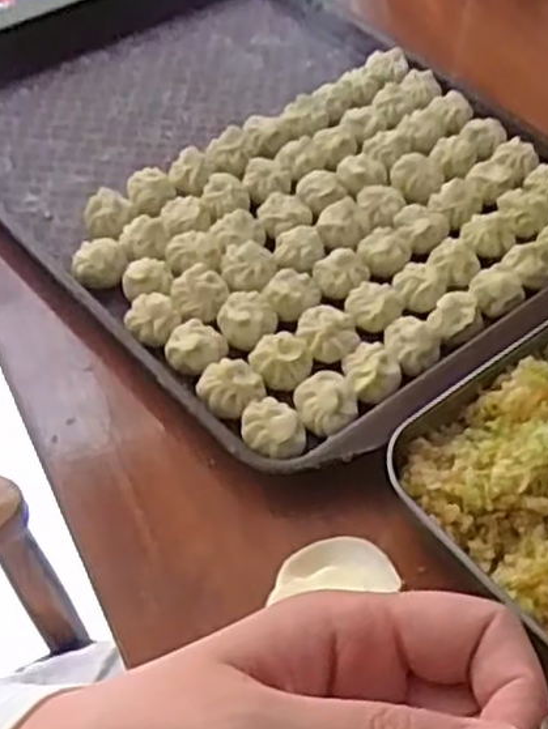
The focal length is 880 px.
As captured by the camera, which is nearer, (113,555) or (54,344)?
(113,555)

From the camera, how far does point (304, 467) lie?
1.304ft

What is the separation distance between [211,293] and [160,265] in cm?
3.5

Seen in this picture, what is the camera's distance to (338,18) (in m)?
0.692

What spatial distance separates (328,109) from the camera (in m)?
0.576

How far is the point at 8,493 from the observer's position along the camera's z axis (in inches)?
23.38

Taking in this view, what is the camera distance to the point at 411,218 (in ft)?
1.672

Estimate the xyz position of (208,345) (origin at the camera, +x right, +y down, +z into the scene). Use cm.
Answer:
(-3.2, -0.9, 44.4)

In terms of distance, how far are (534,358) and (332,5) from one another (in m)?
0.408

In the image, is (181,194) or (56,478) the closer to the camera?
(56,478)

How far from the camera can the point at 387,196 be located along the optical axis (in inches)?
20.60

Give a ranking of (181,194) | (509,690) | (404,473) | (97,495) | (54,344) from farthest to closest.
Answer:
(181,194) > (54,344) > (97,495) > (404,473) > (509,690)

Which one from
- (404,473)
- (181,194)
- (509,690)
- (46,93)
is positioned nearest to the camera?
(509,690)

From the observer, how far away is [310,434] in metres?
0.419

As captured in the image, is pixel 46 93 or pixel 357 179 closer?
pixel 357 179

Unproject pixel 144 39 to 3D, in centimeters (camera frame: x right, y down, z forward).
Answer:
(-8.9, -22.5, 64.8)

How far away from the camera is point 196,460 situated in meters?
0.407

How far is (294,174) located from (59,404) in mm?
201

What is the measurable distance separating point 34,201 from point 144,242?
0.090m

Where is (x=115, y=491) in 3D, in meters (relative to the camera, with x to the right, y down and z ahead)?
(-0.073, 0.059, 0.407)

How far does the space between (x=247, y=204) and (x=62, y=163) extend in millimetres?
131

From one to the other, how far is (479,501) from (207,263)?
205 millimetres

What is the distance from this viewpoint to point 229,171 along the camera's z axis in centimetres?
53.1
